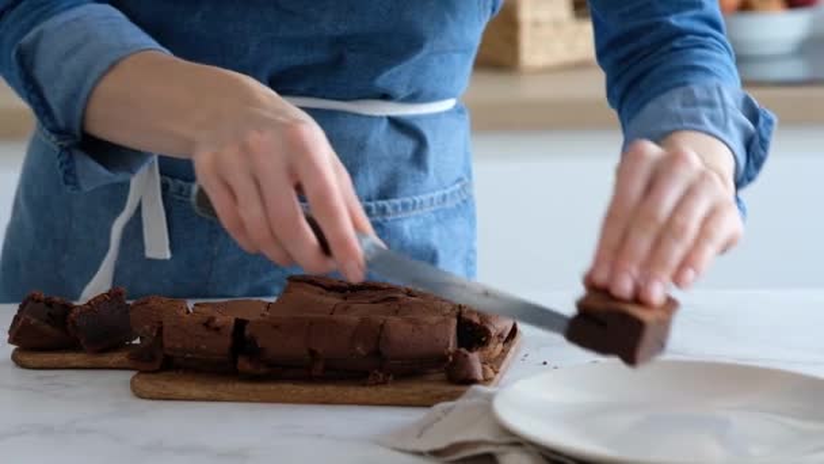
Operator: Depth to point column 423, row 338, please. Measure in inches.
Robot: 72.8 in
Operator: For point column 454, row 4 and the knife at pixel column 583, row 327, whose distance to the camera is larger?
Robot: Point column 454, row 4
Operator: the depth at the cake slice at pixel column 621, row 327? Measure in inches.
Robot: 65.5 in
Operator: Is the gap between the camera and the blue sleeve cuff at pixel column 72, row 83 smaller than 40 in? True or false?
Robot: False
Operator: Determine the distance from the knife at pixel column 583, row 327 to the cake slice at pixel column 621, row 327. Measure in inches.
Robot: 1.2 in
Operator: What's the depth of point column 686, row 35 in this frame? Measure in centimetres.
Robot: 207.9 cm
